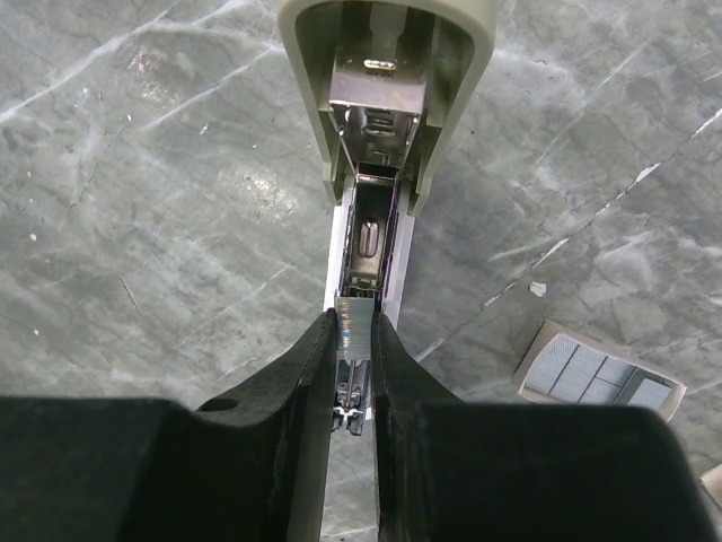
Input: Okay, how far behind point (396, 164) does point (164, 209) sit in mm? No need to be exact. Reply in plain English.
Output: Estimated 59 millimeters.
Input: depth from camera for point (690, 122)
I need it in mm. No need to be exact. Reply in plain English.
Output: Roughly 154 millimeters from the viewpoint.
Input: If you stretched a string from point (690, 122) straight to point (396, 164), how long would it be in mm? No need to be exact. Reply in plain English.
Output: Just about 114 millimeters.
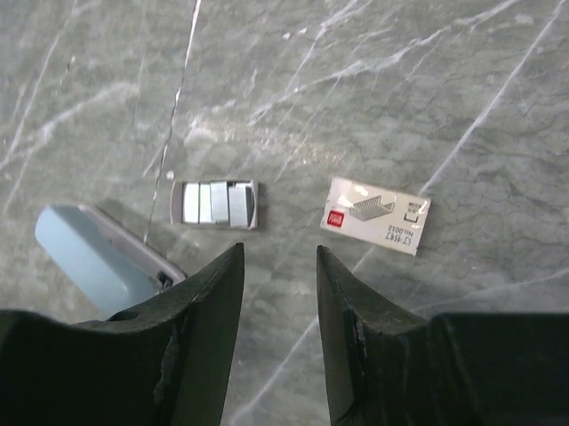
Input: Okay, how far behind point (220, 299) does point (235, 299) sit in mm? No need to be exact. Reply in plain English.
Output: Estimated 25 millimeters.
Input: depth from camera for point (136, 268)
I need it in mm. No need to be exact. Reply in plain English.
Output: Roughly 216 millimeters from the viewpoint.
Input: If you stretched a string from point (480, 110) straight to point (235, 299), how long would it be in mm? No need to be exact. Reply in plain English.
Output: Just about 165 millimeters.
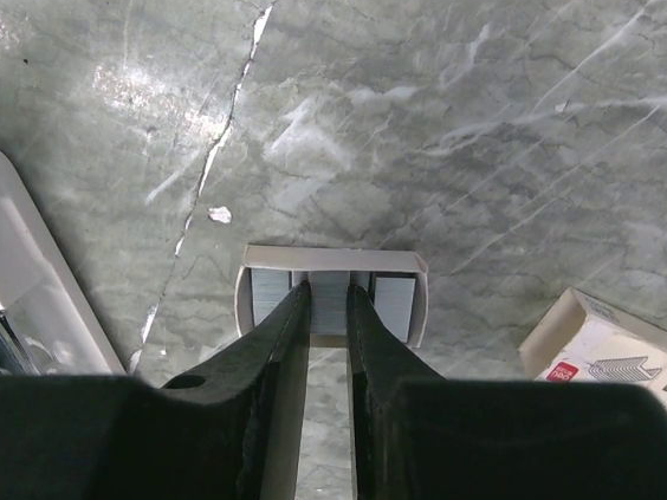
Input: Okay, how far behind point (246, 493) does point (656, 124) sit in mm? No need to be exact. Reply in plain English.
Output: Estimated 64 millimeters.
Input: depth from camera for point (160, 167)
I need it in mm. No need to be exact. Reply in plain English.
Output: Roughly 139 millimeters from the viewpoint.
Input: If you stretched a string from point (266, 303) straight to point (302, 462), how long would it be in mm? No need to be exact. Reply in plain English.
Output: Just about 87 millimeters.
